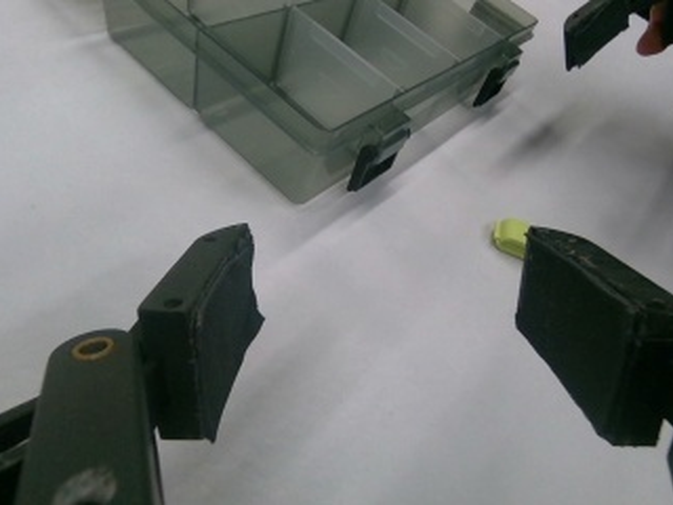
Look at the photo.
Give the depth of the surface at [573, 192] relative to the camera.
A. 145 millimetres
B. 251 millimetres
B. 251 millimetres

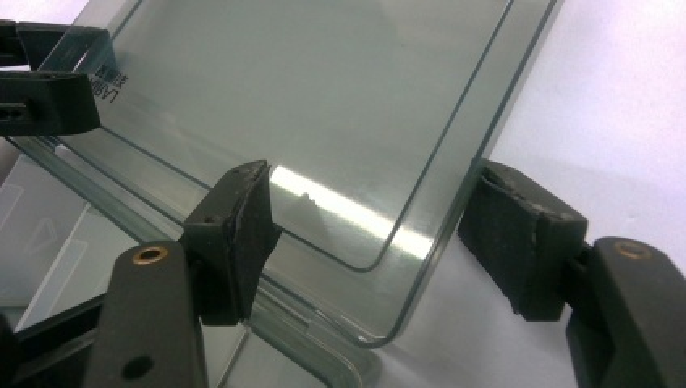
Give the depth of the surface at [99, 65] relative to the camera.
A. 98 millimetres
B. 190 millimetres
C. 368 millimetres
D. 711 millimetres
B. 190 millimetres

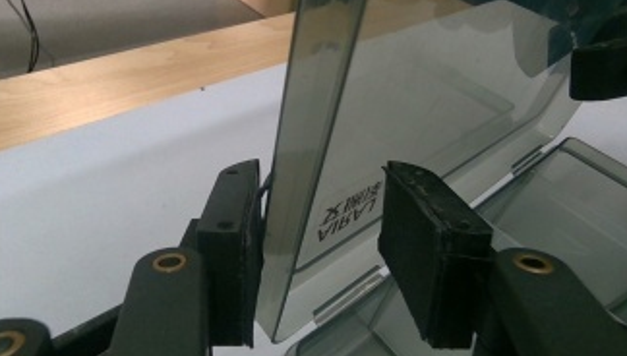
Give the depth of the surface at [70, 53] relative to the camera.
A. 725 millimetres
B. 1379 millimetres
B. 1379 millimetres

